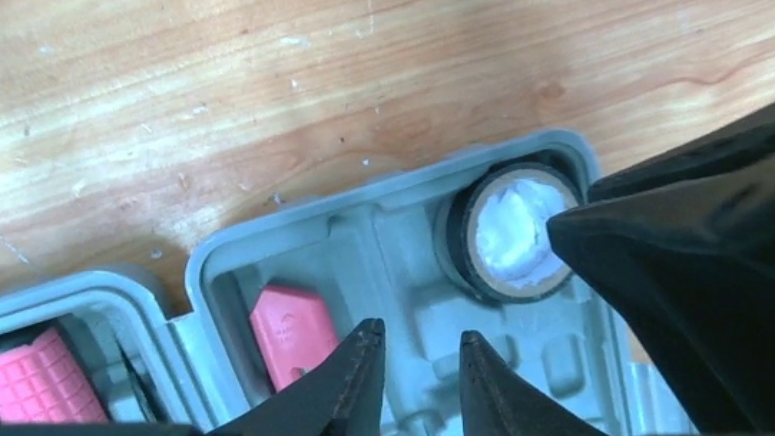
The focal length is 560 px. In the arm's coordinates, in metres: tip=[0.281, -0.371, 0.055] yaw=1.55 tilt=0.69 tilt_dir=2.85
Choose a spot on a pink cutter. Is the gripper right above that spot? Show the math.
Pink cutter: at (33, 379)
Spot straight below the gripper: (399, 304)
Gap right in the image ≈ -0.101 m
Gap up in the image ≈ -0.012 m
Image right, in the arm's axes = (cos(yaw), sin(yaw)) = (cos(1.55), sin(1.55)) = (0.021, 1.000)
Image up, in the arm's axes = (-sin(yaw), cos(yaw)) = (-1.000, 0.021)
Move = gap right * image right + gap up * image up = -0.101 * (0.021, 1.000) + (-0.012) * (-1.000, 0.021) = (0.010, -0.101) m
New position = tip + move = (0.281, -0.371) + (0.010, -0.101) = (0.291, -0.472) m
Length of the move = sqrt(0.010^2 + (-0.101)^2) = 0.101 m
Lined up (within 0.02 m)? 0.101 >= 0.02, so no
